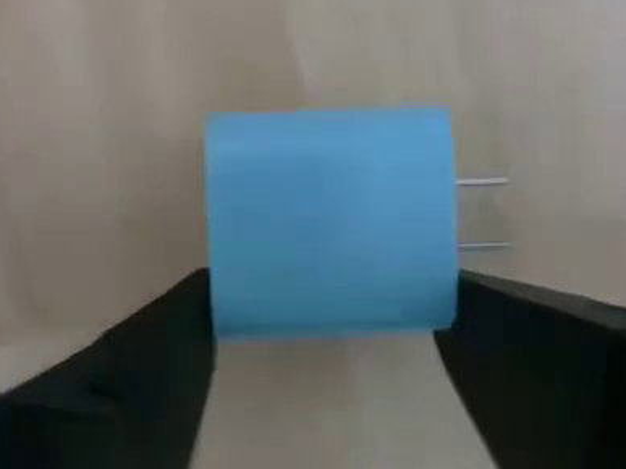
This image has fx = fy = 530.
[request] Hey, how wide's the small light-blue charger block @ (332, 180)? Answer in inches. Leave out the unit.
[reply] 1.7
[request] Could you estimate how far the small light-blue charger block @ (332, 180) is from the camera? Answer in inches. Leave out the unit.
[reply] 3.6
